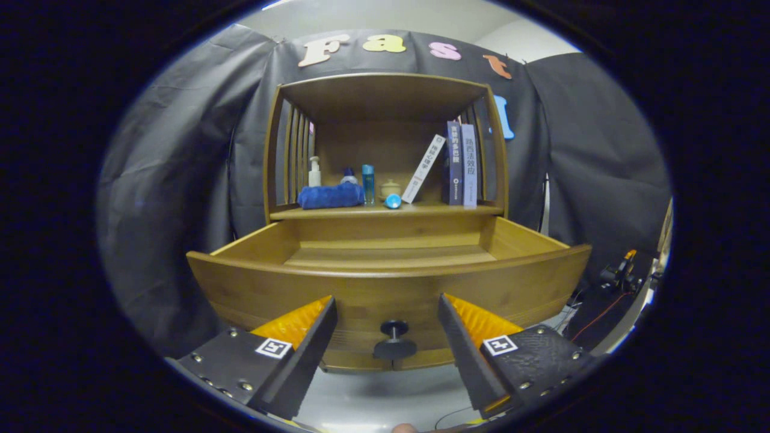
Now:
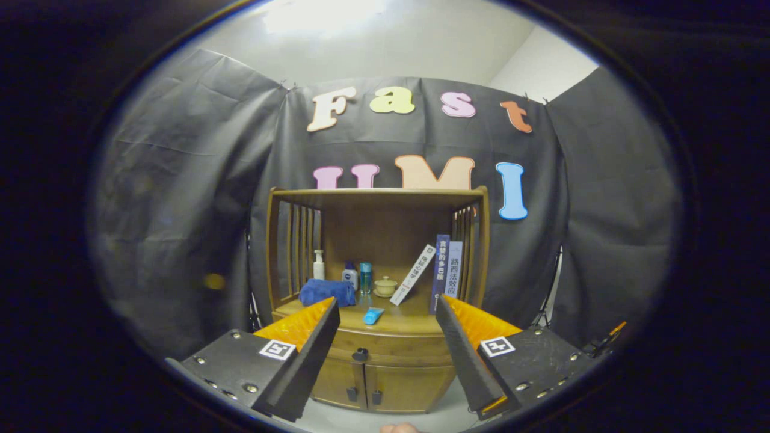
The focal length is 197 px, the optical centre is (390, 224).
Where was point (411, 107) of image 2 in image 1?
[402, 48]
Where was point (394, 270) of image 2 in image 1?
[397, 175]
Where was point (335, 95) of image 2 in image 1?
[328, 40]
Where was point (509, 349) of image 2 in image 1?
on the gripper
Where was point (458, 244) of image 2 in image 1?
[470, 127]
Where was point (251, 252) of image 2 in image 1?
[233, 181]
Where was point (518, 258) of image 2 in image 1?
[511, 175]
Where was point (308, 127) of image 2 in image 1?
[299, 64]
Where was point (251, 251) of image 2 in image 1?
[233, 180]
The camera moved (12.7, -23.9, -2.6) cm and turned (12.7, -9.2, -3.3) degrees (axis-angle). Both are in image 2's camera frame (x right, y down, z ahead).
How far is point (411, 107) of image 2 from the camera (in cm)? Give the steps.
In image 1: (402, 48)
Lens distortion: too large to triangulate
Depth by eye ≈ 82.7 cm
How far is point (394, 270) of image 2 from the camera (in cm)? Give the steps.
In image 1: (397, 175)
Lens distortion: too large to triangulate
Depth by eye ≈ 76.3 cm
